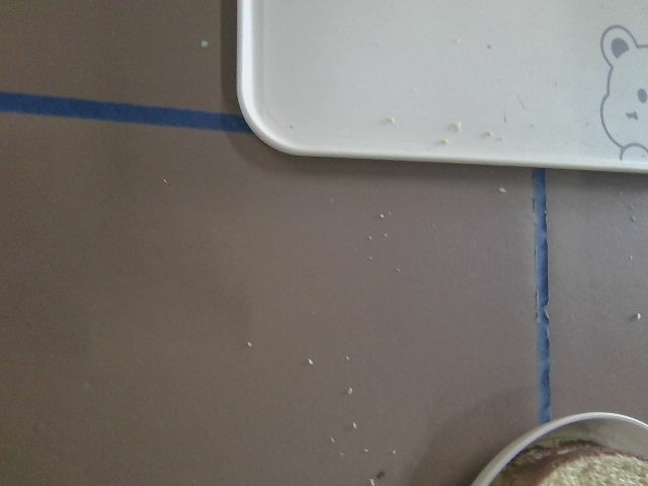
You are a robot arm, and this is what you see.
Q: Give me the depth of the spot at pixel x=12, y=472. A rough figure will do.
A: In this image, the depth of the spot at pixel x=12, y=472 is roughly 21cm.
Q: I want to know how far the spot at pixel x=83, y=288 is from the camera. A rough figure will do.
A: The distance between the lens and the spot at pixel x=83, y=288 is 22cm.
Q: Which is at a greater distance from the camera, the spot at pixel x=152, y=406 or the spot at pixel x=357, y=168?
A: Of the spot at pixel x=152, y=406 and the spot at pixel x=357, y=168, the one with the larger depth is the spot at pixel x=357, y=168.
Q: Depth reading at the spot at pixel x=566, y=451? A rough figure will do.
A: Seen from the camera, the spot at pixel x=566, y=451 lies at a depth of 26cm.
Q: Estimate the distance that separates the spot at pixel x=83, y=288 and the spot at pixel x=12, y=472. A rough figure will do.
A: The spot at pixel x=83, y=288 and the spot at pixel x=12, y=472 sit about 9cm from each other.
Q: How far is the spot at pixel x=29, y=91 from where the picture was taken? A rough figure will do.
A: From where the picture was taken, the spot at pixel x=29, y=91 is about 22cm away.
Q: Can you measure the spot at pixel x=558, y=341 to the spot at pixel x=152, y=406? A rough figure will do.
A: The Euclidean distance from the spot at pixel x=558, y=341 to the spot at pixel x=152, y=406 measures 25cm.
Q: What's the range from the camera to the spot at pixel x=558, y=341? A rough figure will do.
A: In camera coordinates, the spot at pixel x=558, y=341 has a depth of 30cm.
